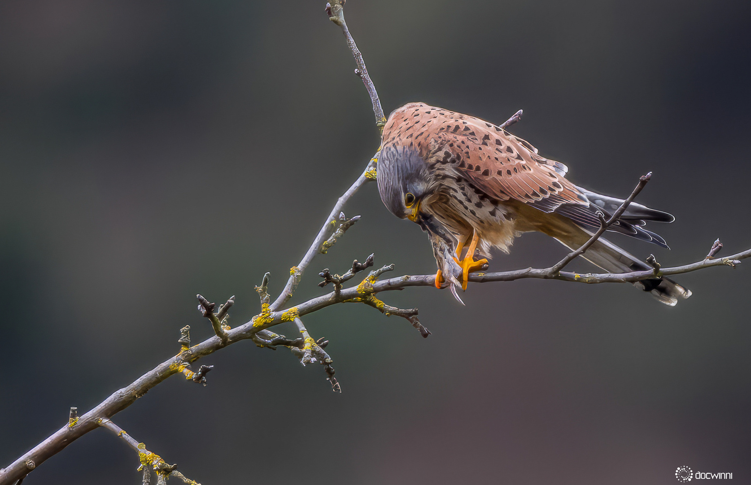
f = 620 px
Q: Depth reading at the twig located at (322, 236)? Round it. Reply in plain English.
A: That's 0.52 metres.
